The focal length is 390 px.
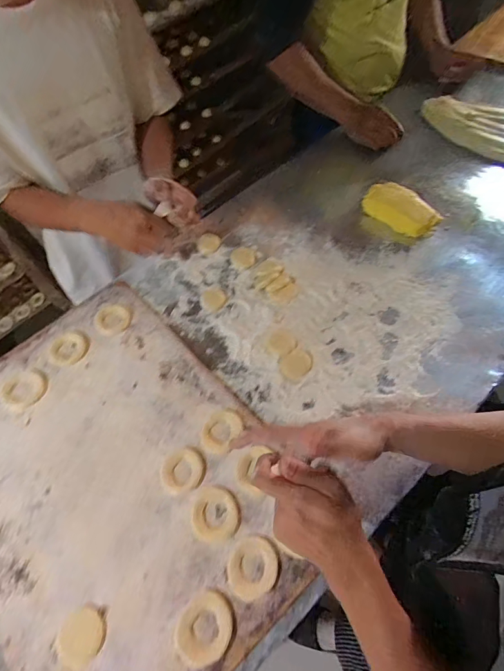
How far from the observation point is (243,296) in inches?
29.12

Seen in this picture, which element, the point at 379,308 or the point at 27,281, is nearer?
the point at 379,308

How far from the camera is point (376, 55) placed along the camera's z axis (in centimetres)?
101.2

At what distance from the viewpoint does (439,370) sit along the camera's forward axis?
2.020 ft

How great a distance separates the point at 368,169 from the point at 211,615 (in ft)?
3.026

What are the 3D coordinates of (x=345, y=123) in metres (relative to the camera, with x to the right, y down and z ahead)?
(0.219, -0.500, 0.910)

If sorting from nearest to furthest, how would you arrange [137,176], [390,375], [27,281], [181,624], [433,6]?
[181,624]
[390,375]
[137,176]
[433,6]
[27,281]

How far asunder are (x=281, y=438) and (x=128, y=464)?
0.288 meters

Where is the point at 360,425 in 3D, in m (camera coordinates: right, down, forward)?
(0.115, 0.096, 0.408)

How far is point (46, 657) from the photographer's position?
464 mm

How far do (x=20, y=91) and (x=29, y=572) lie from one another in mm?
740

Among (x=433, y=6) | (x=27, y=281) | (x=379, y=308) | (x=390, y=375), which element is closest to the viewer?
(x=390, y=375)

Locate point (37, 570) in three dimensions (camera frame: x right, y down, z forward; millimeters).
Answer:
(-285, 313, 514)

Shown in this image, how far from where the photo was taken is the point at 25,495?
564 millimetres

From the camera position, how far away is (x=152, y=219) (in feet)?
2.308

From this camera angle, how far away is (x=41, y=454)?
0.591 m

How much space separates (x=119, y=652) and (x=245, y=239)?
27.06 inches

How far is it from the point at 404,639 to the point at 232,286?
578 mm

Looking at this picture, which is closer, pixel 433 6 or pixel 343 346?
pixel 343 346

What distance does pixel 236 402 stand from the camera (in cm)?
61.6

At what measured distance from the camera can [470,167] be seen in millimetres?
874

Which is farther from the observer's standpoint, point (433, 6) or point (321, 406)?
point (433, 6)

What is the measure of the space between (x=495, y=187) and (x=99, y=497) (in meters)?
0.977
